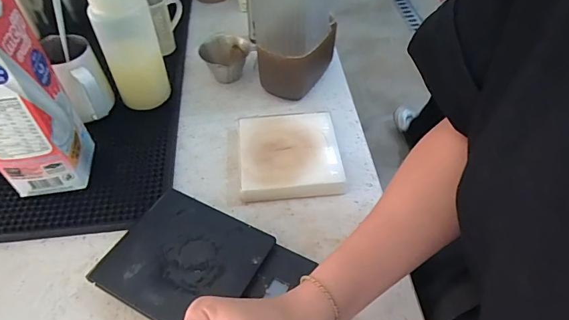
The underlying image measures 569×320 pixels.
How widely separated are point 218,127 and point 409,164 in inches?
11.71

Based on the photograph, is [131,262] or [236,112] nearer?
[131,262]

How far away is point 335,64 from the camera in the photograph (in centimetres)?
60.1

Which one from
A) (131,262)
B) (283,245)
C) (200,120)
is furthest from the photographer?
(200,120)

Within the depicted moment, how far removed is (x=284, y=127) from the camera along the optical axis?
20.20 inches

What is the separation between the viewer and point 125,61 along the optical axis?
1.670 feet

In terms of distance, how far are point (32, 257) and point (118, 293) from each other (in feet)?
0.396

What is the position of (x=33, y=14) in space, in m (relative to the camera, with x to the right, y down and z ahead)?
(-0.366, -0.212, 0.603)

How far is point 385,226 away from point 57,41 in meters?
0.479

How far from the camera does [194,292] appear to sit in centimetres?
37.0

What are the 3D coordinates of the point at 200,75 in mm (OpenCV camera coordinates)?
(-128, -128, 624)

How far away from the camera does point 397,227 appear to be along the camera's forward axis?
29.2cm

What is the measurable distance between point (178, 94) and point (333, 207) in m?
0.282

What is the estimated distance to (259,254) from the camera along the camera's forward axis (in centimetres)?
39.3

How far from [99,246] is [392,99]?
137.6cm

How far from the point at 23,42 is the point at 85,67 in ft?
0.394

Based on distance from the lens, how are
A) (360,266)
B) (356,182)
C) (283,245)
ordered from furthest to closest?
1. (356,182)
2. (283,245)
3. (360,266)

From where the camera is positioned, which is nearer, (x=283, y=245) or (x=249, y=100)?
(x=283, y=245)

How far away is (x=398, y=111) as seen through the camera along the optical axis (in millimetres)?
1512

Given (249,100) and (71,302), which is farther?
(249,100)

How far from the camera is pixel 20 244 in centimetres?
43.5

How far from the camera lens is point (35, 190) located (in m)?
0.459

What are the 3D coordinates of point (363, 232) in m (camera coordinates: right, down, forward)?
(0.058, 0.053, 0.298)
